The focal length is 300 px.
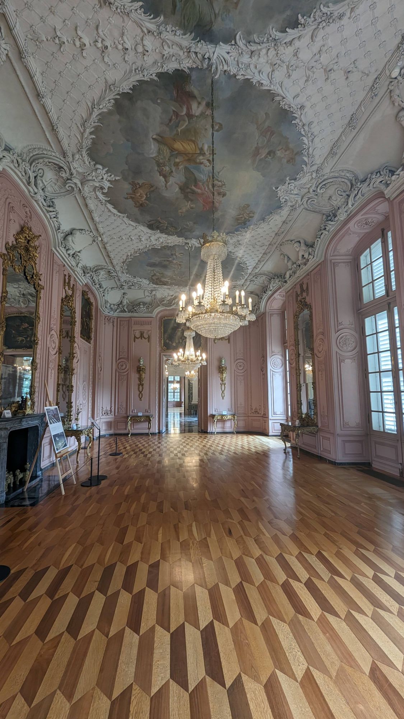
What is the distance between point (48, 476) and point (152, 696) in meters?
4.71

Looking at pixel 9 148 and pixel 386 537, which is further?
pixel 9 148

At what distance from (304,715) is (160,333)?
425 inches

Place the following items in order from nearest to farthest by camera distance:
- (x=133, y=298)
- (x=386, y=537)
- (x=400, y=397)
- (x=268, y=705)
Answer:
(x=268, y=705) → (x=386, y=537) → (x=400, y=397) → (x=133, y=298)

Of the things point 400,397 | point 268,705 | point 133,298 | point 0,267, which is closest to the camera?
point 268,705

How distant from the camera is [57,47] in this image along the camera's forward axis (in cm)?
321

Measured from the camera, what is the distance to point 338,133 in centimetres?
429

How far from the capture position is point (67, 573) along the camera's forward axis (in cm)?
237

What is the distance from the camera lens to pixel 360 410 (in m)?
5.95

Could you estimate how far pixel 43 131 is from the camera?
408cm

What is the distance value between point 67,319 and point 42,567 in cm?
542

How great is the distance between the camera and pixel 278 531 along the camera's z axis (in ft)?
10.1

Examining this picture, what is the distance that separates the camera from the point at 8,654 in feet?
5.33

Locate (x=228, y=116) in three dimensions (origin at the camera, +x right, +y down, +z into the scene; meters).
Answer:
(0.36, -3.29, 4.07)

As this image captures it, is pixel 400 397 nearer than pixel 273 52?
No

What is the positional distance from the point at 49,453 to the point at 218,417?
628 centimetres

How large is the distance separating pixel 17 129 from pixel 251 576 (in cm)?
574

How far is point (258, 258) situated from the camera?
8.34m

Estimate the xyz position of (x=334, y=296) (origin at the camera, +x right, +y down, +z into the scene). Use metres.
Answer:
(2.76, -1.31, 6.27)

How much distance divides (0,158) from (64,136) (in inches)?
36.2

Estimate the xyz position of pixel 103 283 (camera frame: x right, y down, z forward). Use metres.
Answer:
(-3.21, -2.46, 9.80)

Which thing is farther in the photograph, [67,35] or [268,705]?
[67,35]

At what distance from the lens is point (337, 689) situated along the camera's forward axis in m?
1.42
